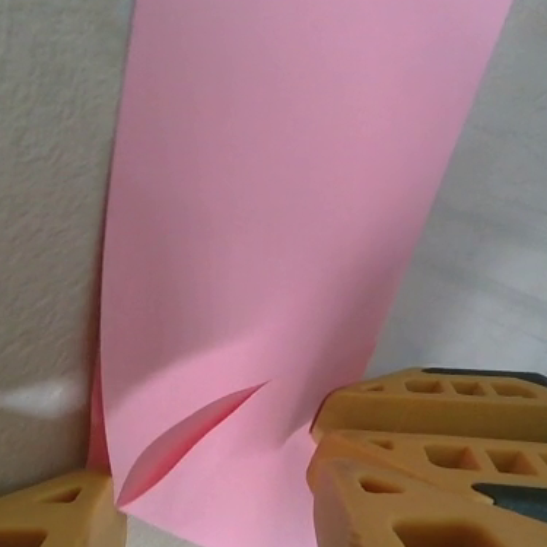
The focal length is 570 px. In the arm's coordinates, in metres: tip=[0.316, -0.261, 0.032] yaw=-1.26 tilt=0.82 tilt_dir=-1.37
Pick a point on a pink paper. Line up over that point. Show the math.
Pink paper: at (305, 69)
Where the gripper would land: (152, 437)
Gap right in the picture ≈ 0.036 m
Gap up in the picture ≈ 0.059 m
Picture right, in the arm's axes = (cos(yaw), sin(yaw)) = (cos(-1.26), sin(-1.26)) = (0.306, -0.952)
Picture up, in the arm's axes = (-sin(yaw), cos(yaw)) = (0.952, 0.306)
Move = gap right × picture right + gap up × picture up = 0.036 × (0.306, -0.952) + 0.059 × (0.952, 0.306) = (0.067, -0.016) m
New position = tip + move = (0.316, -0.261) + (0.067, -0.016) = (0.383, -0.277) m
Length of the move = √(0.067² + (-0.016)²) = 0.069 m
Lined up before moving (within 0.02 m)? 0.069 ≥ 0.02, so no
